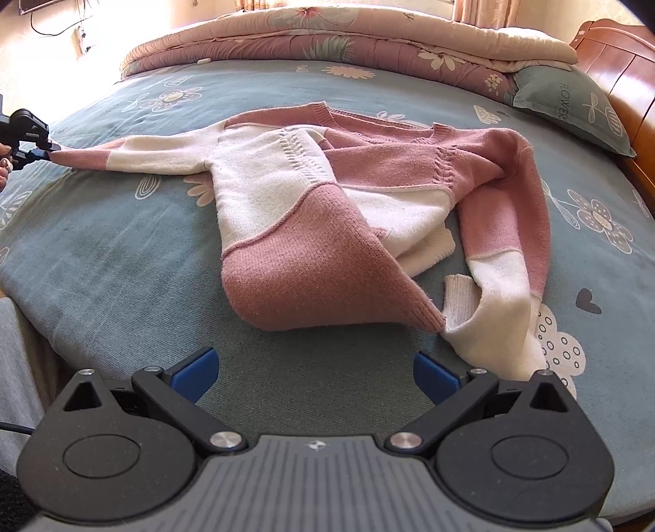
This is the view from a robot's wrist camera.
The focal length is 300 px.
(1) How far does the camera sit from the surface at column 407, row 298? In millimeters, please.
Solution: 178 millimeters.
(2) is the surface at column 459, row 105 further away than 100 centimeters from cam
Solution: No.
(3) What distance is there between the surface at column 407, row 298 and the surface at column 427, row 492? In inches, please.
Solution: 5.7 inches.
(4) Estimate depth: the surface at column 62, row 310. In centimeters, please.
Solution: 23.5 centimeters.
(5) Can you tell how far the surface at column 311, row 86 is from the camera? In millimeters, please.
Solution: 608 millimeters.
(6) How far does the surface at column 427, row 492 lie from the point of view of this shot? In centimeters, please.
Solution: 4.1 centimeters.
